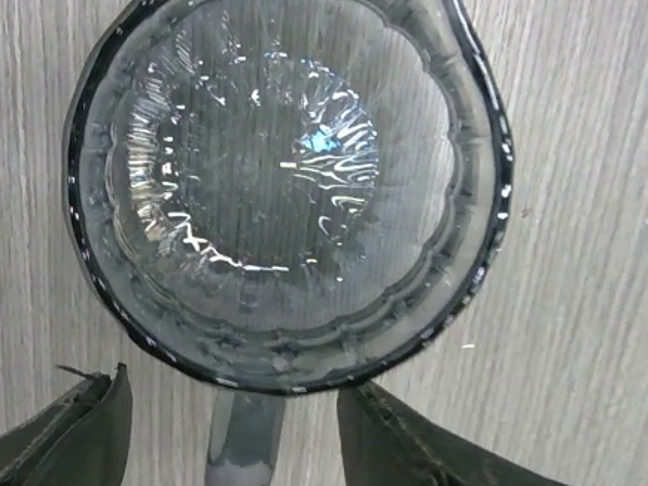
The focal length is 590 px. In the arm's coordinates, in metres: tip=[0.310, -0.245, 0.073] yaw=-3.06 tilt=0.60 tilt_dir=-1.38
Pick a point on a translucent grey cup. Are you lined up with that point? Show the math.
Translucent grey cup: at (283, 181)
Spot straight below the gripper: (247, 324)
Gap right in the image: about 0.012 m
Gap up in the image: about 0.049 m
Image right, in the arm's axes = (cos(yaw), sin(yaw)) = (cos(-3.06), sin(-3.06)) = (-0.997, -0.082)
Image up, in the arm's axes = (-sin(yaw), cos(yaw)) = (0.082, -0.997)
Move = gap right * image right + gap up * image up = 0.012 * (-0.997, -0.082) + 0.049 * (0.082, -0.997) = (-0.008, -0.050) m
Target = tip + move = (0.310, -0.245) + (-0.008, -0.050) = (0.302, -0.295) m
Distance to move = sqrt((-0.008)^2 + (-0.050)^2) = 0.051 m
Lined up (within 0.02 m)? 0.051 >= 0.02, so no
